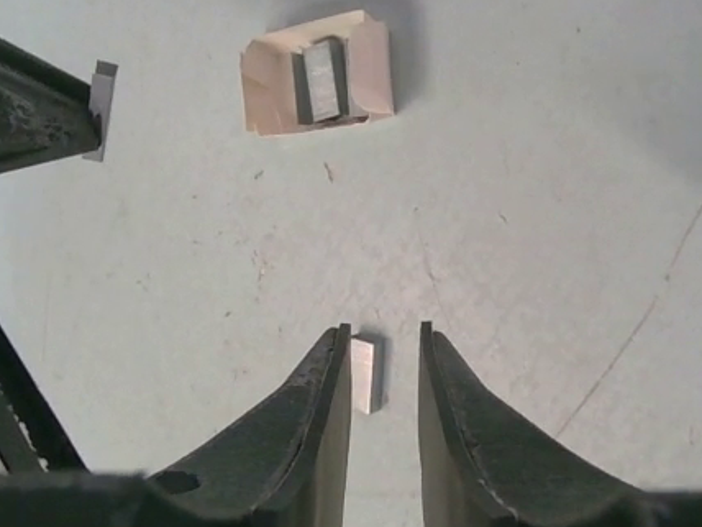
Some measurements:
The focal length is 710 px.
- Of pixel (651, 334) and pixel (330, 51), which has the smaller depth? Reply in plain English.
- Looking at pixel (651, 334) and pixel (330, 51), the camera sits closer to pixel (651, 334).
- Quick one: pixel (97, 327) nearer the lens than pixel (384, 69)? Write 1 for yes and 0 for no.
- 0
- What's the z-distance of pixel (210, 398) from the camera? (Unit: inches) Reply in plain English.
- The camera sees pixel (210, 398) at a depth of 12.7 inches.
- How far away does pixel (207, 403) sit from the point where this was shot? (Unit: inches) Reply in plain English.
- From where the picture was taken, pixel (207, 403) is about 12.7 inches away.
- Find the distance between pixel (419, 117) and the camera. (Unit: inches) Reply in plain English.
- From the viewpoint of this photo, pixel (419, 117) is 9.1 inches away.
